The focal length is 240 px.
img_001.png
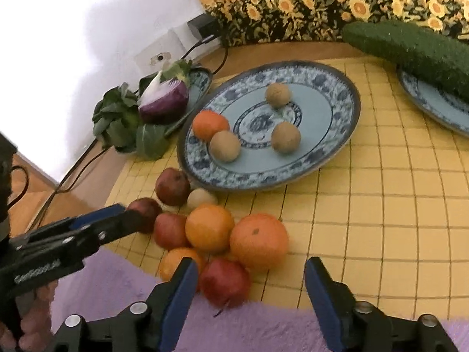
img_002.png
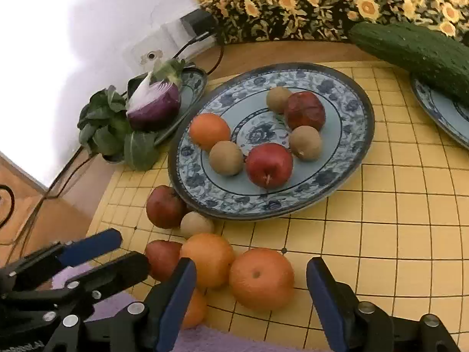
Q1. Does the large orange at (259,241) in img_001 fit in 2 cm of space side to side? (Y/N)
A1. N.

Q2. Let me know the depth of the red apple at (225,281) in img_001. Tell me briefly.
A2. 12.7 cm or so.

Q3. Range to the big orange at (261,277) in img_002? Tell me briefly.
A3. The camera is 11.1 cm from the big orange at (261,277) in img_002.

